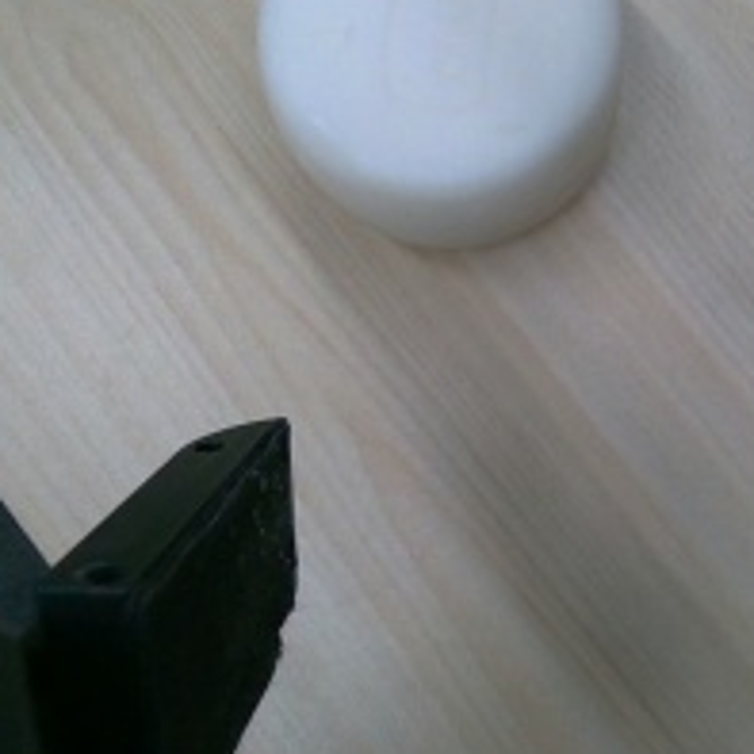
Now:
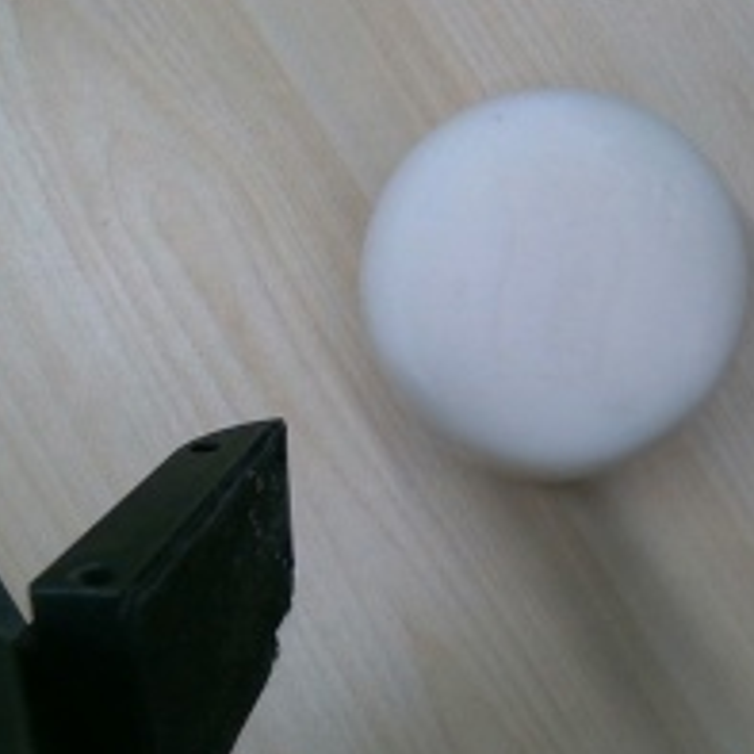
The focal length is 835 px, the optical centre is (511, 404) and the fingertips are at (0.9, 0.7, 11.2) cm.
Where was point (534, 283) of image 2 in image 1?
[417, 21]
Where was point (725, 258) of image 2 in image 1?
out of view
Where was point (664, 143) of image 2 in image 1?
out of view
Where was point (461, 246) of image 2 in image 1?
out of view
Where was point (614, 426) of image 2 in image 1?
[511, 146]
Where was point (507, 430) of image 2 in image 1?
[407, 160]
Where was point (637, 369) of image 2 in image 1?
[523, 90]
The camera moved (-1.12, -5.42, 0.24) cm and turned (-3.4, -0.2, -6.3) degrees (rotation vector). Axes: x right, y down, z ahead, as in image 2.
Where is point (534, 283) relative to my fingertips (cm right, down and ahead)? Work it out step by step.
Same point in image 1: (417, 21)
Lens distortion: small
With the camera's turn undone = (417, 21) rotated by (3.4, 0.2, 6.3) degrees = (464, -49)
Disparity in y = -49 - 283 = -332 px
Pixels from centre = -49 - 404 = -453 px
Depth = (focal length · move down - pixels from centre · move ahead) / disparity = (835 · (-5.42) - (-453) · 0.24) / (-332) = (-4525.7 - (-108.72)) / (-332) = -4416.98 / (-332) = 13.3 cm
Right of the camera = (x - centre x) · depth / focal length = (534 - 511) · 13.3 / 835 = 0.4 cm
Down from the camera = (y - centre y) · depth / focal length = (283 - 404) · 13.3 / 835 = -1.9 cm
From the fingertips = (right, down, depth) - fingertips = (0.4, -1.9, 13.3) - (0.9, 0.7, 11.2) = (-0.5, -2.6, 2.1) cm
Between the fingers? no
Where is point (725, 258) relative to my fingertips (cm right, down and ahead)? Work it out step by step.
Same point in image 1: out of view, so can't triangulate
Depth ≈ 13.4 cm
Right of the camera = (x - centre x) · depth / focal length = (725 - 511) · 13.4 / 835 = 3.4 cm
Down from the camera = (y - centre y) · depth / focal length = (258 - 404) · 13.4 / 835 = -2.3 cm
From the fingertips = (right, down, depth) - fingertips = (3.4, -2.3, 13.4) - (0.9, 0.7, 11.2) = (2.5, -3.0, 2.2) cm
Between the fingers? no
